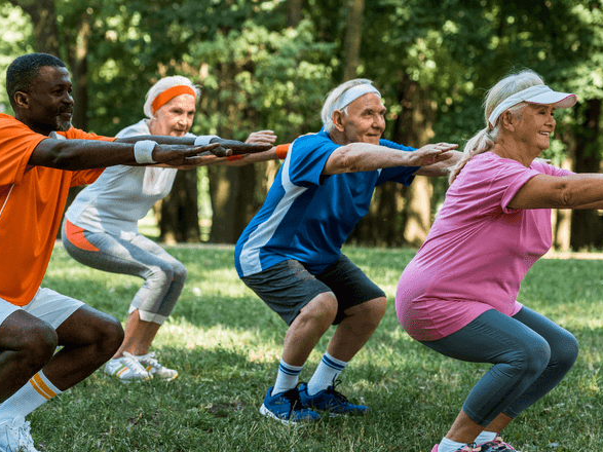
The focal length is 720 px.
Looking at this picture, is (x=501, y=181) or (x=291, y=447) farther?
(x=291, y=447)

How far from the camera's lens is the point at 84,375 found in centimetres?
378

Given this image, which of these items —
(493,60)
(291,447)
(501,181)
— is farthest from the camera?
(493,60)

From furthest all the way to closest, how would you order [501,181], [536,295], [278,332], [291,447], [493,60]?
[493,60] > [536,295] > [278,332] > [291,447] > [501,181]

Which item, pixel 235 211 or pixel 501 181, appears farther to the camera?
pixel 235 211

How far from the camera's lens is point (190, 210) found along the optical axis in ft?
83.7

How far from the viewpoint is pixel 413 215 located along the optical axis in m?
21.5

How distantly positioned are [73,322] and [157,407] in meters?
1.15

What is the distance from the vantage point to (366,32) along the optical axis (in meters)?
21.2

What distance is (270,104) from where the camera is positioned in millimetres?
18553

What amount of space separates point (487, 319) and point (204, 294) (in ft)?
21.1

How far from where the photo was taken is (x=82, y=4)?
72.3 ft

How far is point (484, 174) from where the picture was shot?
10.7 feet

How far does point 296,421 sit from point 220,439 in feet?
1.66

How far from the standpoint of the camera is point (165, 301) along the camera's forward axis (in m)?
5.51

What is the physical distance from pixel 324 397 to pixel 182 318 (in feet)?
10.6

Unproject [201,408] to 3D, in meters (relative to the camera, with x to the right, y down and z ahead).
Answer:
(-0.64, 1.18, 4.66)

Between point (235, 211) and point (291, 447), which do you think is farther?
point (235, 211)

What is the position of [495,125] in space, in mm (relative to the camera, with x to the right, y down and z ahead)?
(965, -498, 3536)

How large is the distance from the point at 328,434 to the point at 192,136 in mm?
2023

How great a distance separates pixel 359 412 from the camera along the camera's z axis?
4.51 metres

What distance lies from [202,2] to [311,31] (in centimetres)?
320

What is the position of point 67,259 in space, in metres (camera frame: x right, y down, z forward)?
(-4.32, 0.62, 13.40)
